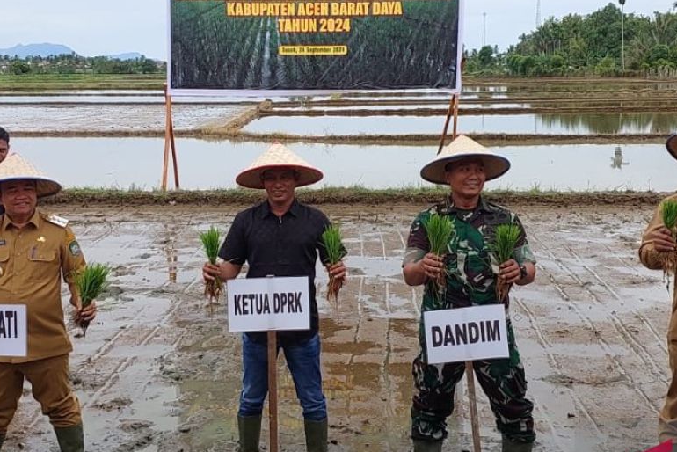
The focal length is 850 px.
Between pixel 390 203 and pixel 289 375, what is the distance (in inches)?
232

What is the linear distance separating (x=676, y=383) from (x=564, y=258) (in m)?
4.47

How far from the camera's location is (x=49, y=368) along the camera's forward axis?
3.87 m

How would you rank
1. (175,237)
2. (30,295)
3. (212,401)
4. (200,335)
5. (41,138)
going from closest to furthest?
(30,295) < (212,401) < (200,335) < (175,237) < (41,138)

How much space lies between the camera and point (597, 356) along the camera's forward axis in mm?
5478

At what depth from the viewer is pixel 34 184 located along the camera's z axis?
393 cm

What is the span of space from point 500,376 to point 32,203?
227 centimetres

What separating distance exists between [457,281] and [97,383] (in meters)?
2.50

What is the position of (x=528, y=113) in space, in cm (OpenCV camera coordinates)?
(547, -323, 2436)

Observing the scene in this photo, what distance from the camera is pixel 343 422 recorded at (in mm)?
4511

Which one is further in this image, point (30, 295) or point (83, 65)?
point (83, 65)

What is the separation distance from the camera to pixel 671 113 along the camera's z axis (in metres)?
23.6

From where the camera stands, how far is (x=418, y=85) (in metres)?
10.9

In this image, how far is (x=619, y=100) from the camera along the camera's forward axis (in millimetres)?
27554

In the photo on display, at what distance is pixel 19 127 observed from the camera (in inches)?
869

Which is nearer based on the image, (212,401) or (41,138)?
(212,401)

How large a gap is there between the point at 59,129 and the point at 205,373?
17.3 m

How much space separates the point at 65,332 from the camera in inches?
154

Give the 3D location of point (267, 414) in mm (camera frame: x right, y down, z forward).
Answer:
(-392, 1044, 4729)

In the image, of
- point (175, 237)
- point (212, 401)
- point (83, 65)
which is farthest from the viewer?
point (83, 65)

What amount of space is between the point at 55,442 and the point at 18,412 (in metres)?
0.51

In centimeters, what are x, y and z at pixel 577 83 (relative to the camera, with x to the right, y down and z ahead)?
(1150, -689, 4078)
